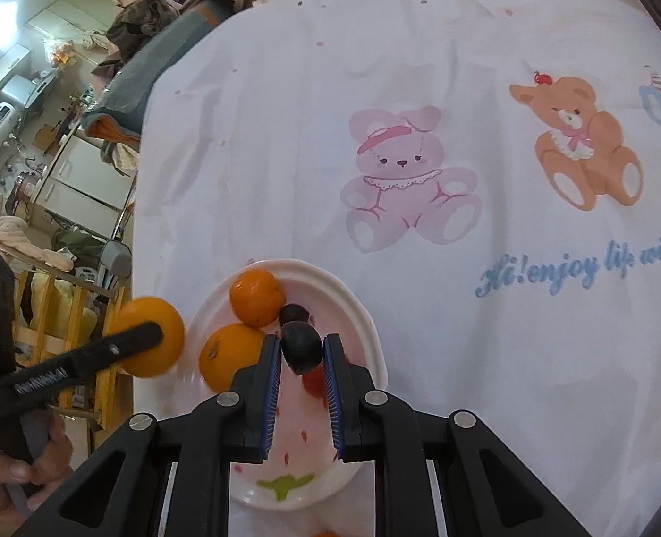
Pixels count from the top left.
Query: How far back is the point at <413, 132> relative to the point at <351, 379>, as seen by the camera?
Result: Approx. 0.137 m.
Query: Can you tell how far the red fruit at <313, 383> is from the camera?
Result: Approx. 0.184 m.
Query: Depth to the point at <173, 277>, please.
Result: Approx. 0.283 m.
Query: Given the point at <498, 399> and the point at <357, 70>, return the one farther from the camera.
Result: The point at <357, 70>.
